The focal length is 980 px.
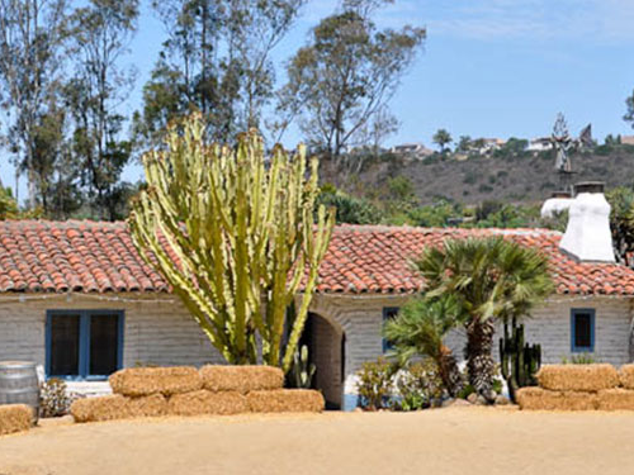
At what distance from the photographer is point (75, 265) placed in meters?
17.7

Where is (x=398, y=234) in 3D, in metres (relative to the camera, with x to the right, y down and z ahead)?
(1.82, -0.06, 21.77)

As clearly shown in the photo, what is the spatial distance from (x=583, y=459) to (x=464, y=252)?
221 inches

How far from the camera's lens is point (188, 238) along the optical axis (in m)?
16.6

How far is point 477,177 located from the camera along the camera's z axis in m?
72.8

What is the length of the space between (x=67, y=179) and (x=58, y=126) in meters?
2.16

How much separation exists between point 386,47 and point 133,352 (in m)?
26.7

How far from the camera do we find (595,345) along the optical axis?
782 inches

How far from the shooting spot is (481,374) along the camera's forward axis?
1703cm

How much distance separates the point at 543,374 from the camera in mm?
16394

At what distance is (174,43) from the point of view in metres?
40.2

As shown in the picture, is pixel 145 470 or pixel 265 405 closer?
pixel 145 470

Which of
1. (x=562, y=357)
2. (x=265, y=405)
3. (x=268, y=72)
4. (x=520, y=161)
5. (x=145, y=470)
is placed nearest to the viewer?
(x=145, y=470)

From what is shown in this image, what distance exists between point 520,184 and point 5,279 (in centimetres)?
5747

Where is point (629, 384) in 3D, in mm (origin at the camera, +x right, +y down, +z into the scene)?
(5141, 2422, 16276)

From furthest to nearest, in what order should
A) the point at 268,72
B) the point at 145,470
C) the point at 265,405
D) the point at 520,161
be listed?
1. the point at 520,161
2. the point at 268,72
3. the point at 265,405
4. the point at 145,470

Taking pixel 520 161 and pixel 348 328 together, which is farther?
pixel 520 161

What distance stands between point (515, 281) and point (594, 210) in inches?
201

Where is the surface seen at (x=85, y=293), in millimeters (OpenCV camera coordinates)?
(-4012, 968, 16778)

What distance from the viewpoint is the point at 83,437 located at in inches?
527

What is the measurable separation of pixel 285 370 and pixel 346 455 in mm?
4818

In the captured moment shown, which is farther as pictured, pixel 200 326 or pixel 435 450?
pixel 200 326

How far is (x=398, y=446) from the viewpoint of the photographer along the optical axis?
1250cm
